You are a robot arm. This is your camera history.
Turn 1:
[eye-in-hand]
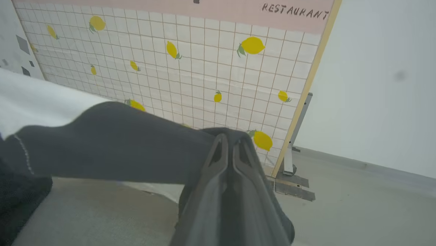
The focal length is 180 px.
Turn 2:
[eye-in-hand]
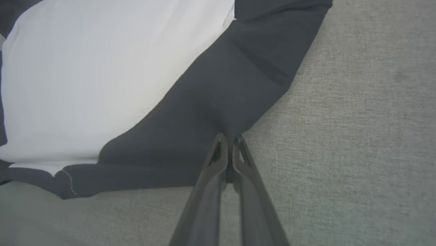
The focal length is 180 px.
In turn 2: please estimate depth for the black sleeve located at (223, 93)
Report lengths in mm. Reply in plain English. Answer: Roughly 131mm from the viewpoint.
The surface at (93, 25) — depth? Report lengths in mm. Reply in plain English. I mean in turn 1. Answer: 700mm, roughly.
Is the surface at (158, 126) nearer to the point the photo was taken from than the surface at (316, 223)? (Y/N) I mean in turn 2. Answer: N.
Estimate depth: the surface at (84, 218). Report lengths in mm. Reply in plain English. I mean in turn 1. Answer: Approximately 308mm.
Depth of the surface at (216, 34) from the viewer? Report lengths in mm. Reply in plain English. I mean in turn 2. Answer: 174mm, roughly.
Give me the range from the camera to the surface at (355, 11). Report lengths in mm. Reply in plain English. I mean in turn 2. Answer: About 147mm.
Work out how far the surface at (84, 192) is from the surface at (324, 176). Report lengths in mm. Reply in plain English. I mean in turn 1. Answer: My estimate is 939mm.
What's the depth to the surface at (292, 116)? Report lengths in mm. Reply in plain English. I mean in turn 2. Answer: About 132mm.
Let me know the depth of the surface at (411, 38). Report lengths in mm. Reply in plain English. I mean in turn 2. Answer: Approximately 125mm.
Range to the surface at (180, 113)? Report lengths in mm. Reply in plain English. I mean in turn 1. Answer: I'd say 809mm.
